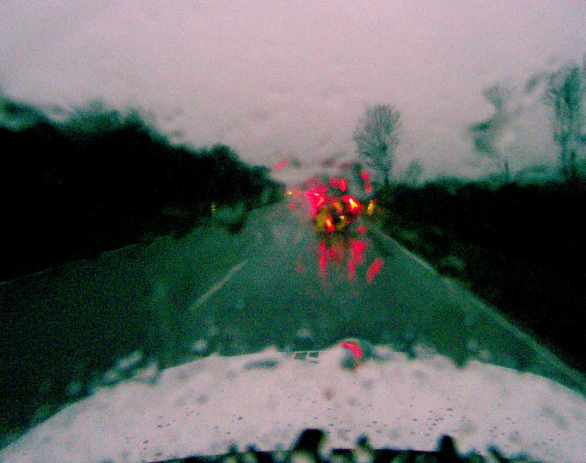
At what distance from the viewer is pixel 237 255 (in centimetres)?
1044

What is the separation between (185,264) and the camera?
946 centimetres

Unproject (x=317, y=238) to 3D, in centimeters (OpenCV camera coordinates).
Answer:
(98, 22, 1634)

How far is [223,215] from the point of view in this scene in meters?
25.8

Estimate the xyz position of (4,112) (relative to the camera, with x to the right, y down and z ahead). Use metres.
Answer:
(-10.64, -4.41, 16.47)

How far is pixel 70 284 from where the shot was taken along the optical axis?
784 centimetres

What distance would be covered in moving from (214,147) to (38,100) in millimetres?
35860

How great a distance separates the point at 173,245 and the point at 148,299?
269 inches

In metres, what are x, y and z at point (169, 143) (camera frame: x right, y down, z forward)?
(-7.97, -5.74, 28.37)

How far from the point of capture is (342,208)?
16.2 metres

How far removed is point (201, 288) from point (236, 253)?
352 cm

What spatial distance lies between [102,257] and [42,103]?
11.5 m

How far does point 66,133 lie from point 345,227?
12045 millimetres

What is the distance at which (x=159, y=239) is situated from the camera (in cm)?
1515

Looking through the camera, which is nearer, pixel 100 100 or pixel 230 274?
pixel 230 274

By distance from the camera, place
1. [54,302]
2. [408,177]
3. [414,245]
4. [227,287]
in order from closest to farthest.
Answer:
[54,302] → [227,287] → [414,245] → [408,177]

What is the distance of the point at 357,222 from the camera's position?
52.9 feet

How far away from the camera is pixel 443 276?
7515 mm

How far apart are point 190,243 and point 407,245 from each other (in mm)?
6351

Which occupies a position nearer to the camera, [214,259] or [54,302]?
[54,302]

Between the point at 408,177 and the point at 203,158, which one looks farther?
the point at 203,158

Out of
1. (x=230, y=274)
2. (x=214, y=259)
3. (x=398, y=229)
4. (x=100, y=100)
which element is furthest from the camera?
(x=100, y=100)

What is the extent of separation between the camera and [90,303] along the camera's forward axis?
643 cm
